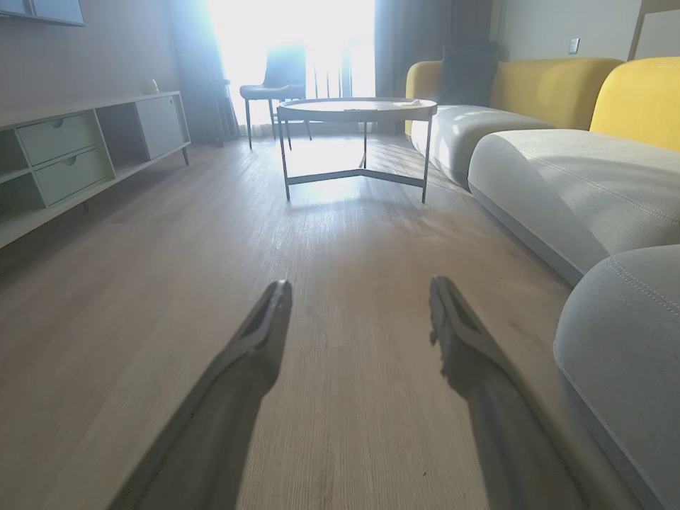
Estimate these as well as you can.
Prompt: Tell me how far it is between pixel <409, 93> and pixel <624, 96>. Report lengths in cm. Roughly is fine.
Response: 170 cm

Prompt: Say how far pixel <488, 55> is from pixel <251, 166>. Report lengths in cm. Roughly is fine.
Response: 216 cm

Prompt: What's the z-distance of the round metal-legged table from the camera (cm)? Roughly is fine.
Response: 156 cm

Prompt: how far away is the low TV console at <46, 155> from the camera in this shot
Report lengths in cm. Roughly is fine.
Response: 146 cm

